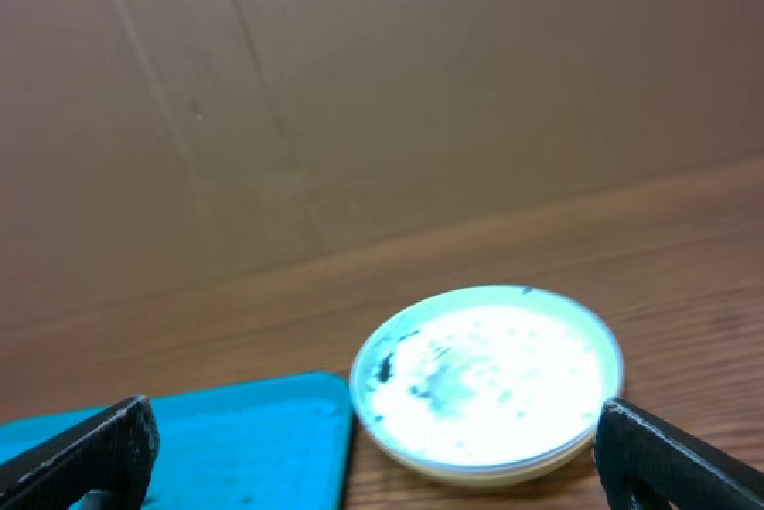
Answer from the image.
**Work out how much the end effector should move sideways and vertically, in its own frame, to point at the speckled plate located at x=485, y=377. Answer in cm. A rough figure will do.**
right 8, then down 15

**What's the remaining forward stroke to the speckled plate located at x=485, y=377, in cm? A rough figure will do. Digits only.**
20

